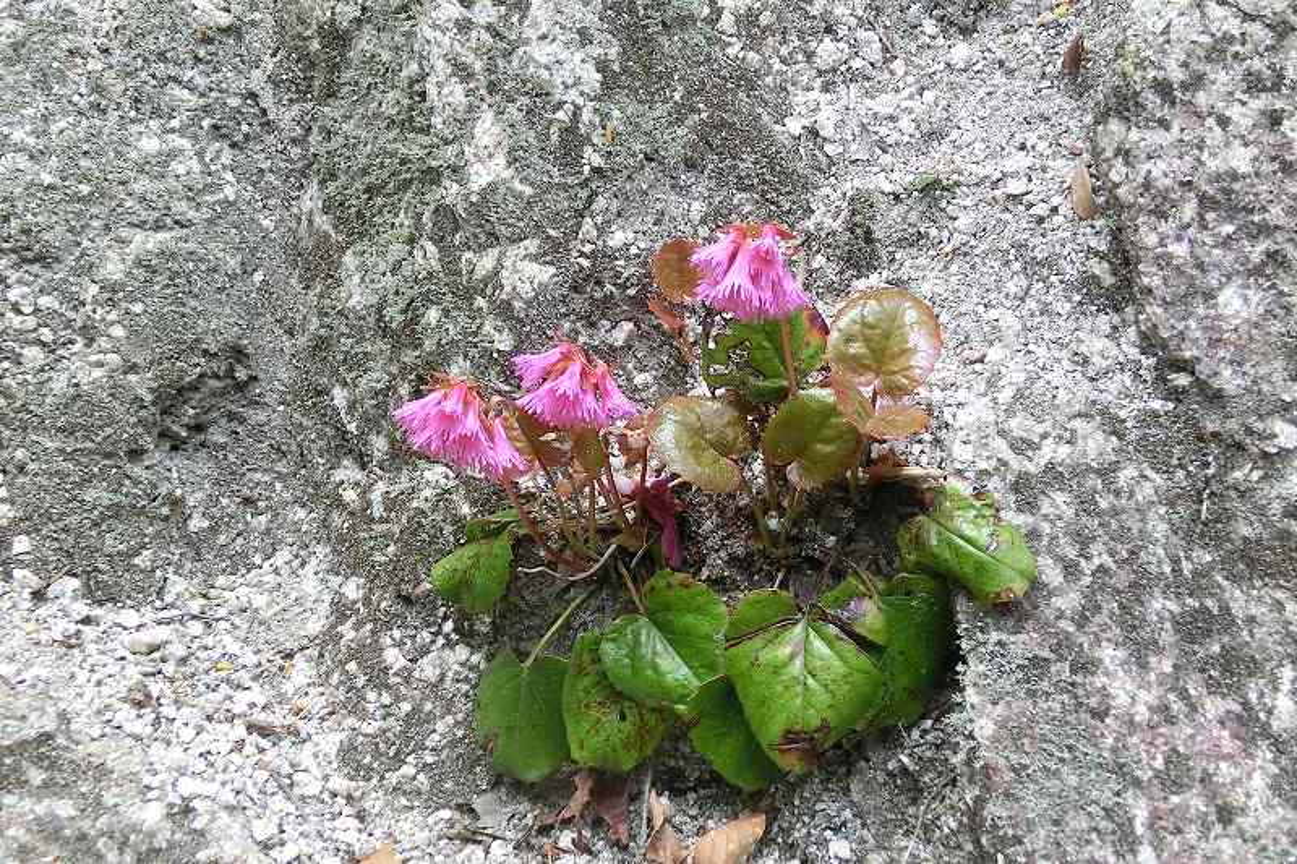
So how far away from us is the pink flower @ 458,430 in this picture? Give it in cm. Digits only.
29.3
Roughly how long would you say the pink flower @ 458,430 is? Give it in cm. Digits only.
3.0
